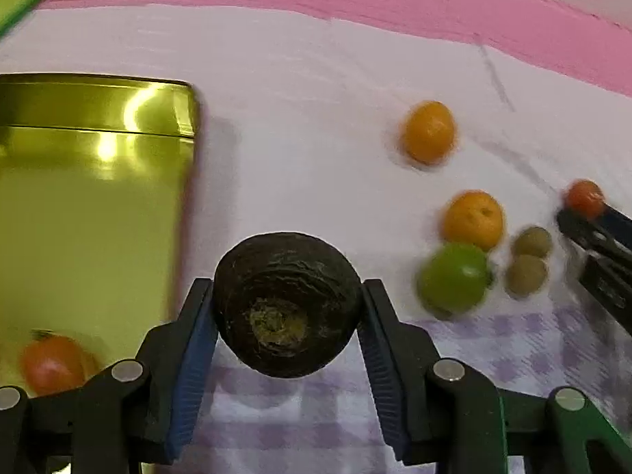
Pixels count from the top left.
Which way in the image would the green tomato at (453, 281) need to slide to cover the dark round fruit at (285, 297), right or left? left
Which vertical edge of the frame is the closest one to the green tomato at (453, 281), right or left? right
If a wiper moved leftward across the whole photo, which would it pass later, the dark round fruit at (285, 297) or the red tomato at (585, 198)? the dark round fruit
